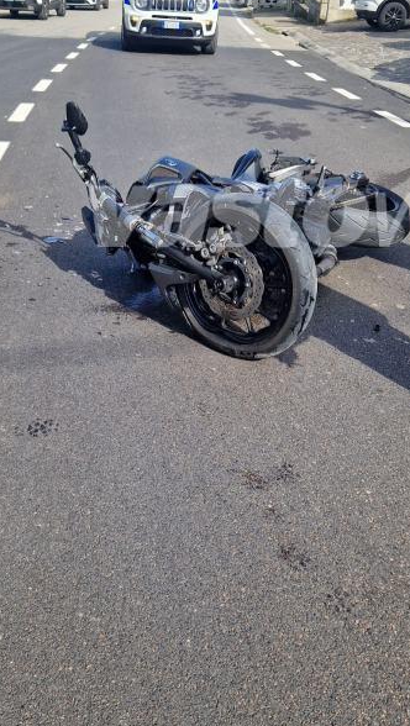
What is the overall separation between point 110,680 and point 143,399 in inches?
60.1

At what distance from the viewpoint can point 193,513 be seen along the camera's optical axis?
281cm

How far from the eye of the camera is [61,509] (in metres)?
2.78

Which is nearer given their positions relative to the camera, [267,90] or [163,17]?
[267,90]

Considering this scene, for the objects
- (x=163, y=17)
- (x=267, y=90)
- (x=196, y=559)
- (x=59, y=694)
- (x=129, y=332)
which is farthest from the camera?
(x=163, y=17)

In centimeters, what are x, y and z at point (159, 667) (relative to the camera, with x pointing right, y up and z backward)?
(-13, -84, -221)

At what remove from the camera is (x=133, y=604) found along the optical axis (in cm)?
241

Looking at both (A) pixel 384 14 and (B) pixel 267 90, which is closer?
(B) pixel 267 90

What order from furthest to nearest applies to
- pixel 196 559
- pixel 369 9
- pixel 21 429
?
pixel 369 9, pixel 21 429, pixel 196 559

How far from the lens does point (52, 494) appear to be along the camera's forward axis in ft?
9.37

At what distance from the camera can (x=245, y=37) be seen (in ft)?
75.6

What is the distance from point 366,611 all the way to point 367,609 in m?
0.01

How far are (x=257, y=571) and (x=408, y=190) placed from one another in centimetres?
513

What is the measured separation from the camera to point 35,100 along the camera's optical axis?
10.5 metres

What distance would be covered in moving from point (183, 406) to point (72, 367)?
2.09ft

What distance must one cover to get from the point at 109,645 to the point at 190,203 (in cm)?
224

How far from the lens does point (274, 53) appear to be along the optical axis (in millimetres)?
18253

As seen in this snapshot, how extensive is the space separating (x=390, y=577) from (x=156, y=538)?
773 mm

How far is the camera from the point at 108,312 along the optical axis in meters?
4.35

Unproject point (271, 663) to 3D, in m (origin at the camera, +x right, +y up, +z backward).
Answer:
(0.18, -0.84, -2.25)

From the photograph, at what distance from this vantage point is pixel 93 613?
2.37 meters

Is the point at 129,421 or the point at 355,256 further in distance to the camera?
the point at 355,256

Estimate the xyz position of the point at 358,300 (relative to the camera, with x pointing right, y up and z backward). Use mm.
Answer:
(900, 367, -4633)
